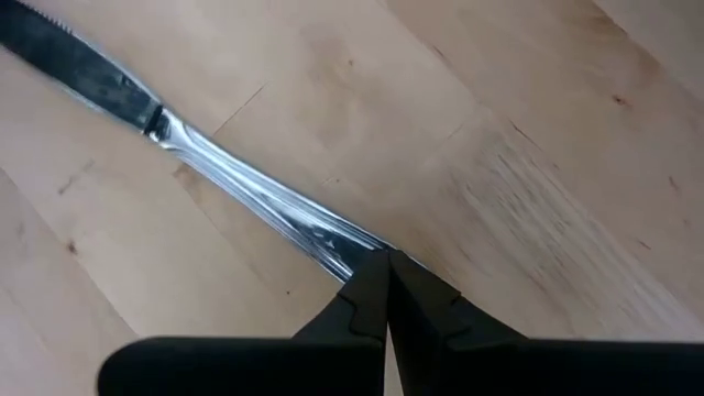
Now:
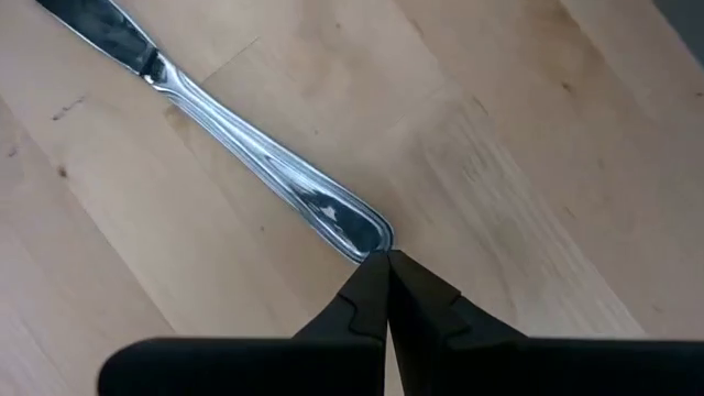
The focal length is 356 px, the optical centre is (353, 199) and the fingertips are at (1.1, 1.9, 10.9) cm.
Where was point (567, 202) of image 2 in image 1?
[635, 233]
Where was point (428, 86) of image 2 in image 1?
[457, 116]
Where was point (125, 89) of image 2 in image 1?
[132, 153]
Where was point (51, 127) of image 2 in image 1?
[57, 200]
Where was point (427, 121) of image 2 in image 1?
[459, 154]
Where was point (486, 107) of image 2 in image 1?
[526, 131]
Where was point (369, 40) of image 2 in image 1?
[387, 70]
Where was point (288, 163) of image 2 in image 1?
[299, 207]
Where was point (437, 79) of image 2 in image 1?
[467, 108]
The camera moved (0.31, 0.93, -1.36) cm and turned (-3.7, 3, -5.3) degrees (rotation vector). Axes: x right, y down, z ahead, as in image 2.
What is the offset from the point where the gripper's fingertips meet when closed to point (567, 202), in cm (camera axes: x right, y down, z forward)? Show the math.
Match in image 1: (635, 233)
Lens distortion: small
With the camera's turn undone = (635, 233) rotated by (3.7, -3, 5.3) degrees = (601, 233)
Disparity in x = 601 - 567 = 34 px
Pixels from centre = 601 - 353 = 248 px
Depth = (focal length × move right - pixels from centre × move ahead) / disparity = (356 × 0.31 - 248 × (-1.36)) / 34 = (110.36 - (-337.28)) / 34 = 447.64 / 34 = 13.2 cm
Right of the camera = (x - centre x) × depth / focal length = (567 - 353) × 13.2 / 356 = 7.9 cm
Down from the camera = (y - centre y) × depth / focal length = (202 - 199) × 13.2 / 356 = 0.1 cm
From the fingertips = (right, down, depth) - fingertips = (7.9, 0.1, 13.2) - (1.1, 1.9, 10.9) = (6.8, -1.8, 2.3) cm
Between the fingers? no
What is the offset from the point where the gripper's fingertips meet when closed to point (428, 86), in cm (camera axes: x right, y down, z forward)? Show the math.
Match in image 1: (457, 116)
Lens distortion: small
With the camera's turn undone = (457, 116) rotated by (3.7, -3, 5.3) degrees = (447, 102)
Disparity in x = 447 - 428 = 19 px
Pixels from centre = 447 - 353 = 94 px
Depth = (focal length × move right - pixels from centre × move ahead) / disparity = (356 × 0.31 - 94 × (-1.36)) / 19 = (110.36 - (-127.84)) / 19 = 238.2 / 19 = 12.5 cm
Right of the camera = (x - centre x) × depth / focal length = (428 - 353) × 12.5 / 356 = 2.6 cm
Down from the camera = (y - centre y) × depth / focal length = (86 - 199) × 12.5 / 356 = -4.0 cm
From the fingertips = (right, down, depth) - fingertips = (2.6, -4.0, 12.5) - (1.1, 1.9, 10.9) = (1.5, -5.9, 1.6) cm
Between the fingers? no
